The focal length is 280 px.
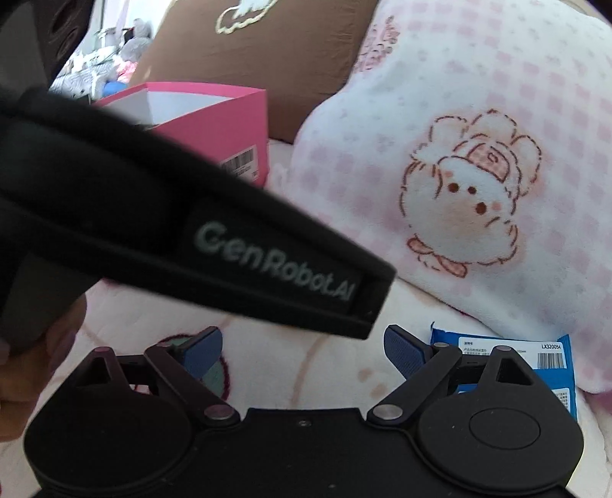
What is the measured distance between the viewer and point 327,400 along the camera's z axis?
14.8cm

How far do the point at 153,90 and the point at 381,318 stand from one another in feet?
1.473

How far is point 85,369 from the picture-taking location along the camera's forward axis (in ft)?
0.217

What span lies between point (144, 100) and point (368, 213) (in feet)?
1.349

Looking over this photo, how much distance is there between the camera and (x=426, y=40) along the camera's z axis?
18.4 centimetres

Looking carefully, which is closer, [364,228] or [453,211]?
[453,211]

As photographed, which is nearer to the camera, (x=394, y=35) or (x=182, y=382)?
(x=182, y=382)

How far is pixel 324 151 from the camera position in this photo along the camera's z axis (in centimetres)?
23.5

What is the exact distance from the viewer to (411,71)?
198mm

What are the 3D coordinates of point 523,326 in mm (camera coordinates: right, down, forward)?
(164, 45, 163)

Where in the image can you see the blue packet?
(551, 356)

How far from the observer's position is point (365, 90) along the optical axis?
0.226m

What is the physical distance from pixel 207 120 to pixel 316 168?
10.2 cm

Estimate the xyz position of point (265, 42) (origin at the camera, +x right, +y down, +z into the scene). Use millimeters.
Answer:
(-51, -301, 296)

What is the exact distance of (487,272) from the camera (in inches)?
6.94

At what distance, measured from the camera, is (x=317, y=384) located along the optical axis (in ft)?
0.511

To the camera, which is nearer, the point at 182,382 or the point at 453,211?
the point at 182,382
